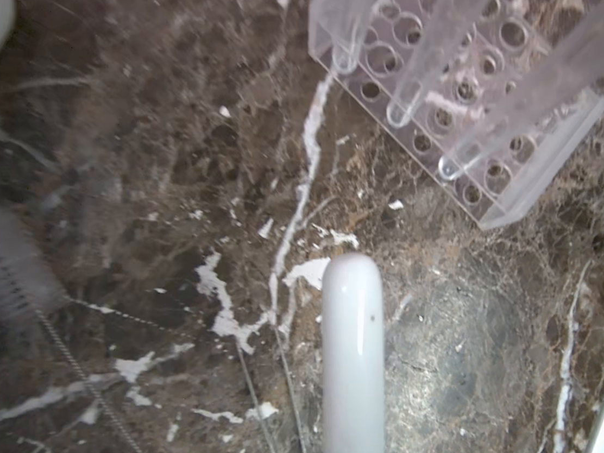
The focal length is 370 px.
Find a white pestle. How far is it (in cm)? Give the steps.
Pixel: (352, 289)
Endpoints: (323, 423), (384, 423)
Size in the image = 384 − 323 = 61 px
Real size ≈ 1.3 cm
Depth = focal length × real size ÷ size in the image = 370 × 1.3 ÷ 61 = 7.9 cm
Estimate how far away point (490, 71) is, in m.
0.210
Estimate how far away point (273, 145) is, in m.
0.193
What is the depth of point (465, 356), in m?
0.203
